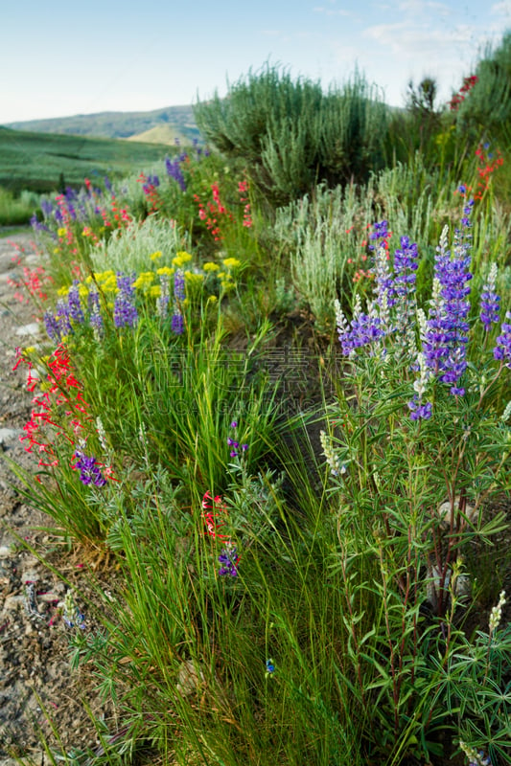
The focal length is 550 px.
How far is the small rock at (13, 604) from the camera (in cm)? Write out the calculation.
Opposite edges: (4, 603), (25, 603)
Real size ~ 8.9 cm
Size in pixels = 25 - 4 = 21 px
Depth = focal length * real size / size in pixels = 550 * 8.9 / 21 = 233.1 cm
